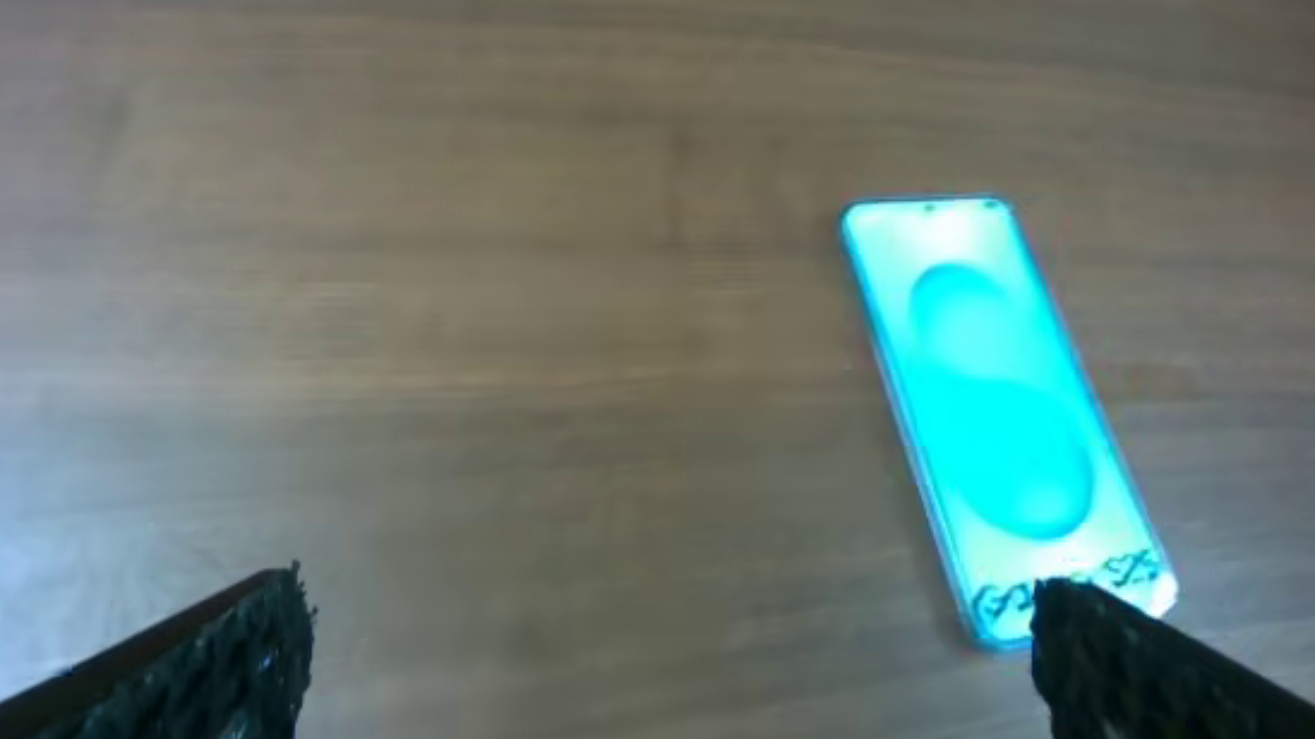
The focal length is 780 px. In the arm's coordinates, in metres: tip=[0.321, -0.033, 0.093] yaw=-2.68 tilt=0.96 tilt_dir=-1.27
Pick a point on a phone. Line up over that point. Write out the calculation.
Phone: at (1035, 509)
Going straight down, the gripper lands at: (583, 681)
Error right in the picture ≈ 0.130 m
Error up in the picture ≈ 0.048 m
Picture right, in the arm's axes = (cos(yaw), sin(yaw)) = (cos(-2.68), sin(-2.68)) = (-0.895, -0.445)
Picture up, in the arm's axes = (-sin(yaw), cos(yaw)) = (0.445, -0.895)
Move = error right × picture right + error up × picture up = 0.130 × (-0.895, -0.445) + 0.048 × (0.445, -0.895) = (-0.095, -0.101) m
Goal = tip + move = (0.321, -0.033) + (-0.095, -0.101) = (0.226, -0.134) m
Distance to move = √((-0.095)² + (-0.101)²) = 0.139 m
Lined up before moving (within 0.02 m)? 0.139 ≥ 0.02, so no
